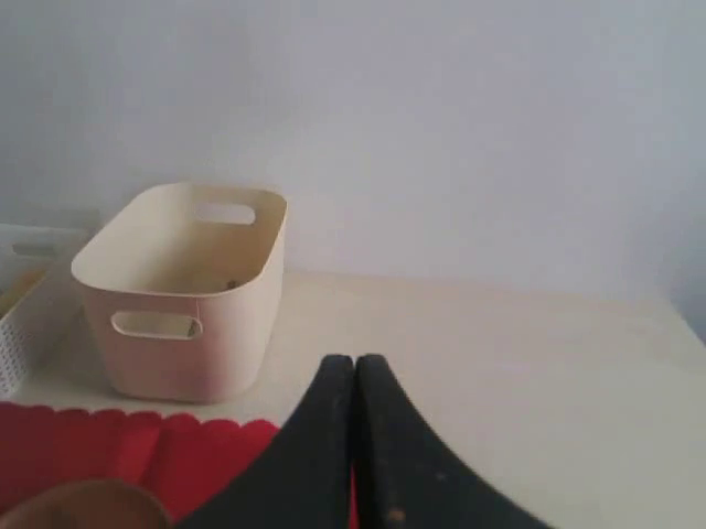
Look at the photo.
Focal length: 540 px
Depth estimate for the surface at (600, 351), please.
[A] 1.32 m
[B] 0.66 m
[C] 0.33 m
[D] 2.66 m
B
The surface at (233, 74) — depth?
[A] 0.45 m
[B] 0.32 m
[C] 0.64 m
C
Quick sanity check: the surface at (39, 187) more than 1.7 m out from the camera?
[A] No
[B] Yes
A
quick q: the surface at (595, 195) farther from cam than the surface at (348, 436)?
[A] No
[B] Yes
B
Camera-to-surface at (696, 302) range?
[A] 1.47 m
[B] 0.75 m
B
How far does the camera sit from the surface at (158, 367)?
[A] 2.48 m
[B] 1.47 m
[C] 0.52 m
[D] 0.87 m
C
